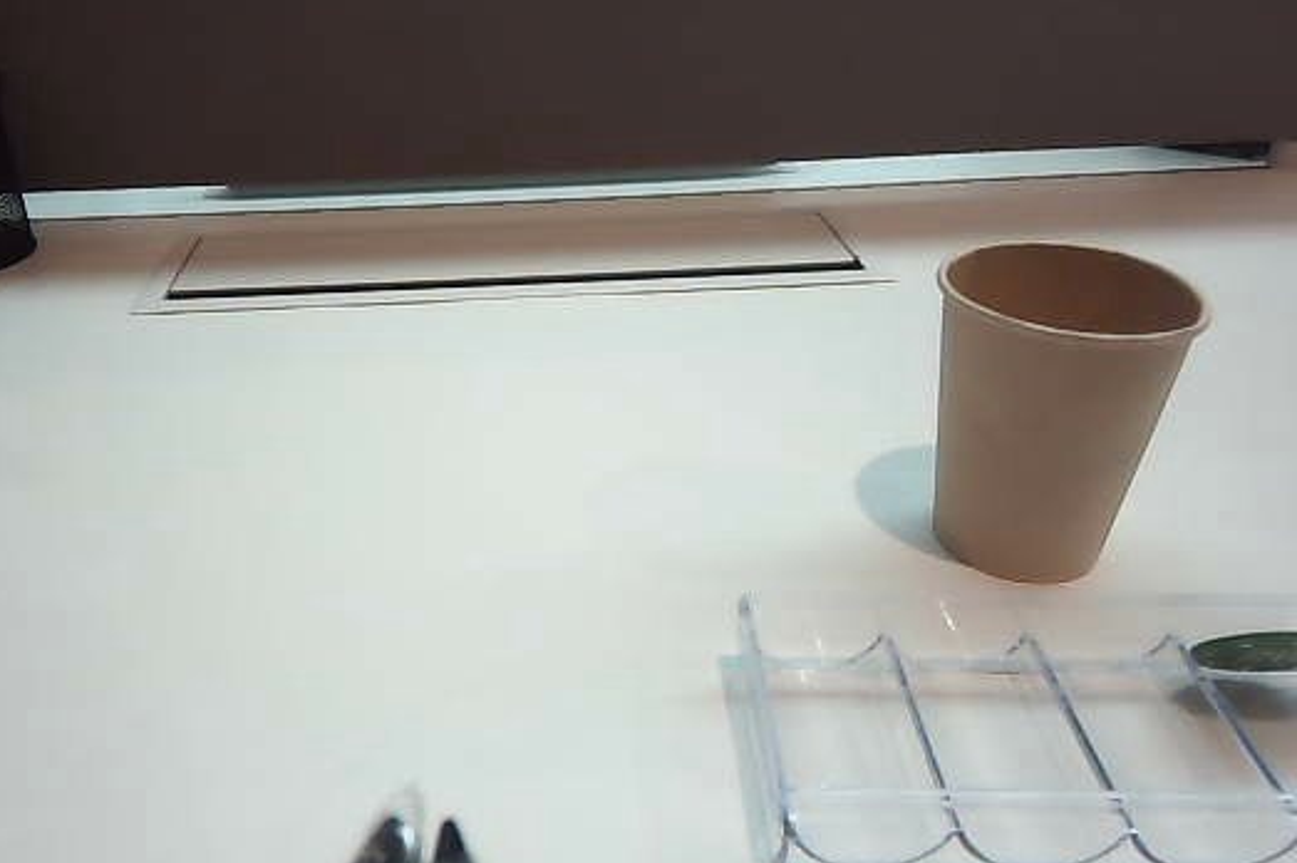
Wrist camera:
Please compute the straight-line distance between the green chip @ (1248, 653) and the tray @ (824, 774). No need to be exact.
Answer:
around 5 inches
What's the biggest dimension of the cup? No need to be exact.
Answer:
around 4 inches
